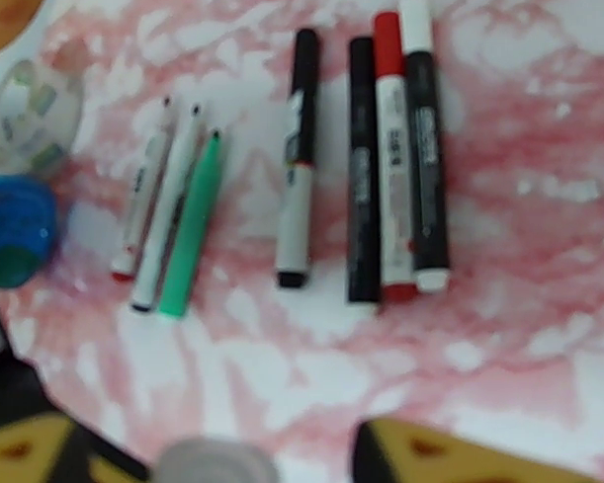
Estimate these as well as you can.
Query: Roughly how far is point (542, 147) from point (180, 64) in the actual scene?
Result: 0.28 meters
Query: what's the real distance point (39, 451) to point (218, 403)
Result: 0.29 meters
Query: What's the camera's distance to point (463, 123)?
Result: 0.30 meters
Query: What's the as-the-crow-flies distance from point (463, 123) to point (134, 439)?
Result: 0.28 meters
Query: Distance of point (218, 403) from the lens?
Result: 0.37 meters
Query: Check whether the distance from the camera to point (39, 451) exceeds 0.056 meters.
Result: yep
